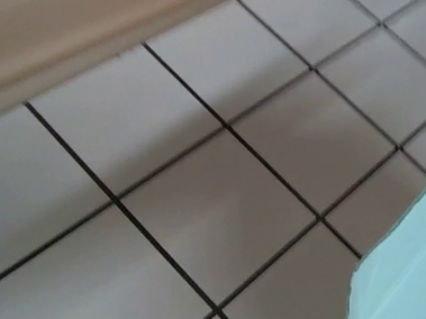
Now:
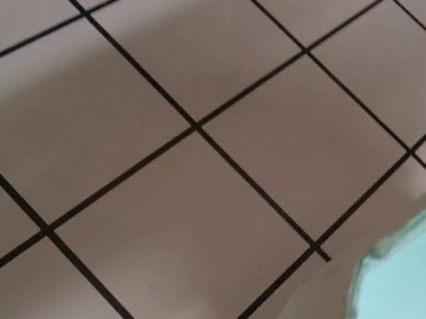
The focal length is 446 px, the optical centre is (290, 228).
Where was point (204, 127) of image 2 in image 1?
[326, 218]
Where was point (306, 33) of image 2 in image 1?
[397, 132]
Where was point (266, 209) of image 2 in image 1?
hidden
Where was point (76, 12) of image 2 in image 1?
[220, 125]
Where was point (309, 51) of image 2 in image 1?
[402, 147]
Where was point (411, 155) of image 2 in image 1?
out of view
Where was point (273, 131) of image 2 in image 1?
[380, 220]
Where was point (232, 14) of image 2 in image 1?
[338, 118]
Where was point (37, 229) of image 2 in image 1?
[210, 310]
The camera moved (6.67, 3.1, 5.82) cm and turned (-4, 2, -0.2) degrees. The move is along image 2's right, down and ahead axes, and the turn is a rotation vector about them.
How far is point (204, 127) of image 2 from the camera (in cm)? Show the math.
In image 1: (326, 218)
Lens distortion: small
With the camera's turn undone = (326, 218) rotated by (4, -2, 0.2) degrees = (311, 187)
Shift in x = 311 - 204 = 107 px
Pixels from centre = 311 - 290 = 21 px
Depth = (focal length * move right - pixels from centre * move ahead) / shift = (446 * 6.67 - 21 * 5.82) / 107 = (2974.82 - 122.22) / 107 = 2852.6 / 107 = 26.7 cm
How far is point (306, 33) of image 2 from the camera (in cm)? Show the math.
In image 1: (397, 132)
Lens distortion: small
With the camera's turn undone = (397, 132) rotated by (4, -2, 0.2) degrees = (383, 100)
Shift in x = 383 - 306 = 77 px
Pixels from centre = 383 - 290 = 93 px
Depth = (focal length * move right - pixels from centre * move ahead) / shift = (446 * 6.67 - 93 * 5.82) / 77 = (2974.82 - 541.26) / 77 = 2433.56 / 77 = 31.6 cm
